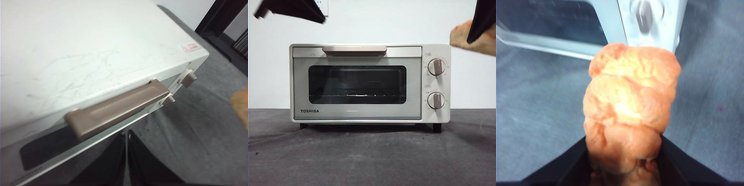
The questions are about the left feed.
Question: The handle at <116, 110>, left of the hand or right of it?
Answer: Left

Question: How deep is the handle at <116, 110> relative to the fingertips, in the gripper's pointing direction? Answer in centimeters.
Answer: ~5.5 cm

